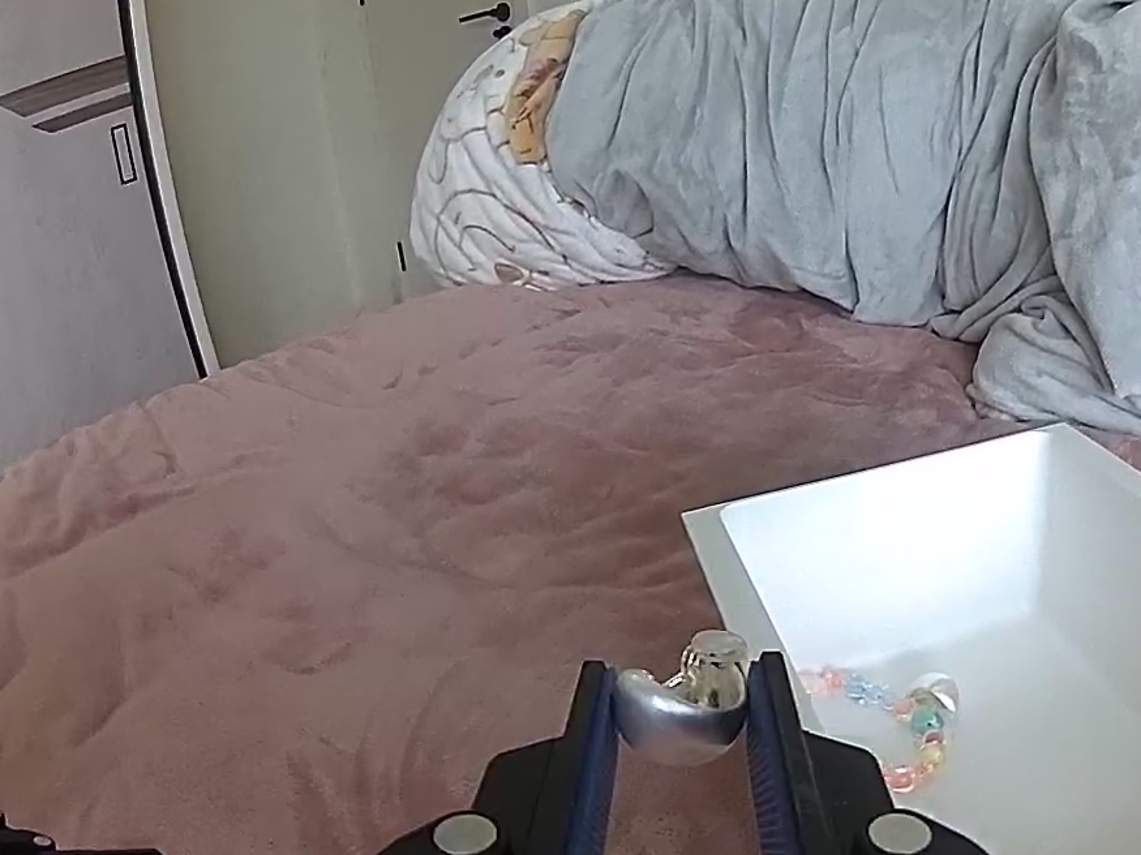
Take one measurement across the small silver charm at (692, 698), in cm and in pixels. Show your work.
Real span ≈ 1.9 cm
Endpoints: (614, 698), (745, 698)
Span in pixels = 745 − 614 = 131 px
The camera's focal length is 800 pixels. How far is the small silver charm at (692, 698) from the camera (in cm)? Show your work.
Distance = focal length × real span ÷ span in pixels = 800 × 1.9 ÷ 131 = 11.6 cm
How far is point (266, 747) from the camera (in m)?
0.351
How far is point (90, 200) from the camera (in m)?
1.343
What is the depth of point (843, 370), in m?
0.719
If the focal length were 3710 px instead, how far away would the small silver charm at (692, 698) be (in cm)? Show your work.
Distance = focal length × real span ÷ span in pixels = 3710 × 1.9 ÷ 131 = 53.8 cm
